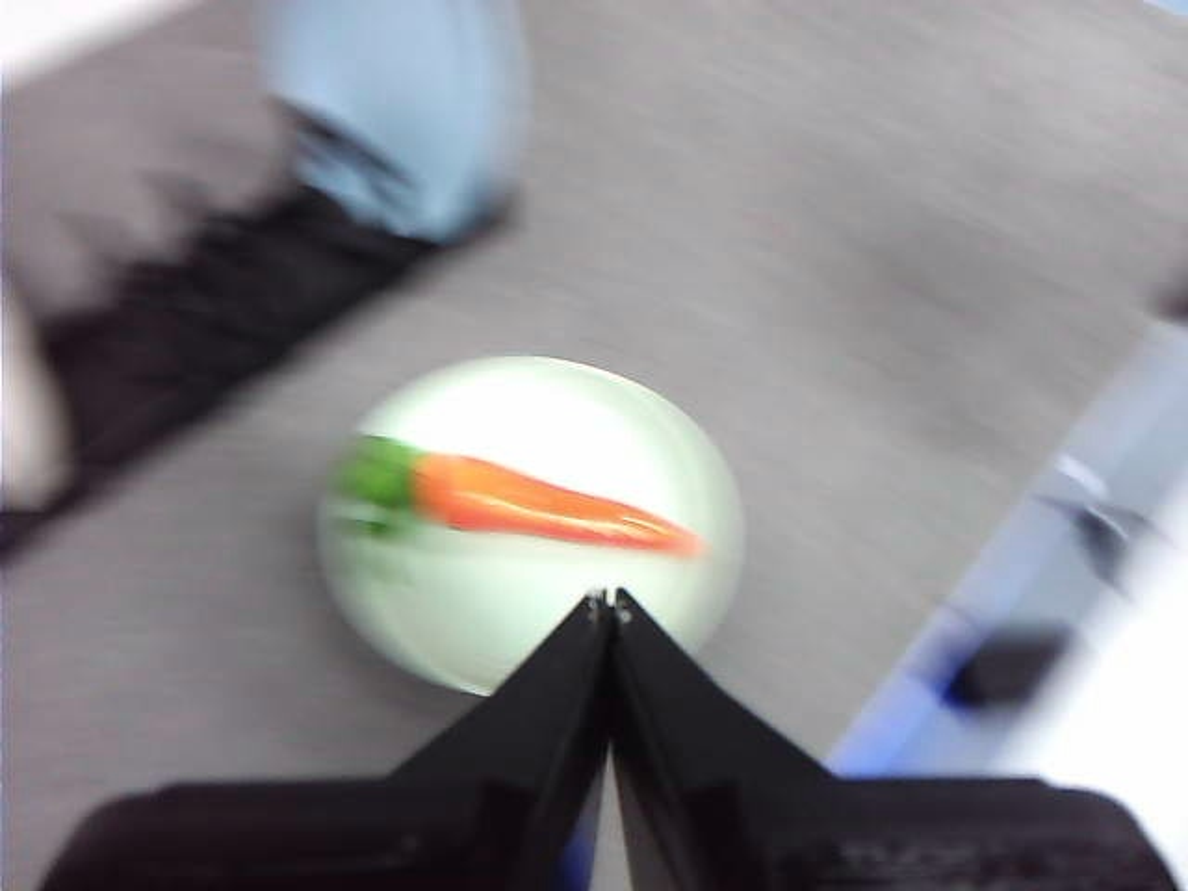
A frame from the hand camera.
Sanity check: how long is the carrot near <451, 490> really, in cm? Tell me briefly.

Somewhere around 21.8 cm.

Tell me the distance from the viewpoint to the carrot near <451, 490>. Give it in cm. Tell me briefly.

Maybe 45.1 cm.

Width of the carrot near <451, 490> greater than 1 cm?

Yes.

